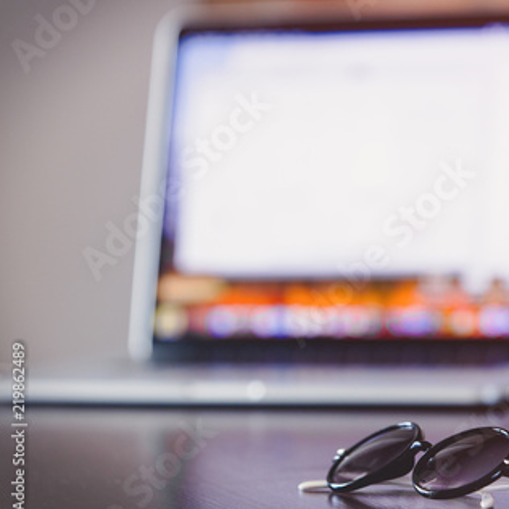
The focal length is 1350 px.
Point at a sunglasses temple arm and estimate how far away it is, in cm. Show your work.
Location: (327, 488)
Edge pixels: (297, 487), (409, 482)
Span in pixels = √((409 - 297)² + (487 - 482)²) = 112 px
Real span ≈ 7.3 cm
Depth = focal length × real span / span in pixels = 1350 × 7.3 / 112 = 88.0 cm
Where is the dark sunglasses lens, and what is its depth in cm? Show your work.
Location: (463, 459)
Edge pixels: (414, 482), (508, 438)
Span in pixels = √((508 - 414)² + (482 - 438)²) = 104 px
Real span ≈ 6.5 cm
Depth = focal length × real span / span in pixels = 1350 × 6.5 / 104 = 84.4 cm
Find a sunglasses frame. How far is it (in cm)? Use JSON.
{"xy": [417, 466], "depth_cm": 85.5}
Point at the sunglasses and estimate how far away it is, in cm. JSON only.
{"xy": [434, 467], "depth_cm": 84.8}
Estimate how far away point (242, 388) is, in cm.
128.9
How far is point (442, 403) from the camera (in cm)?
123.5
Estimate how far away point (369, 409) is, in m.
1.263
